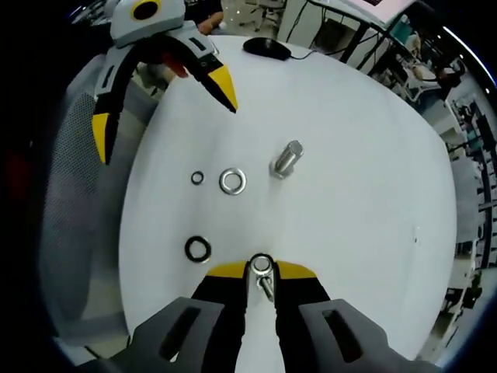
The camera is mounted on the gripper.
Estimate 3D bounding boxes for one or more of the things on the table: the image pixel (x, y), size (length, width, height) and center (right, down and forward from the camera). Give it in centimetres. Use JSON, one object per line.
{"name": "small metal bolt", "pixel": [281, 168], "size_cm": [2.6, 2.0, 6.6], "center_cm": [4.3, -2.8, 19.0]}

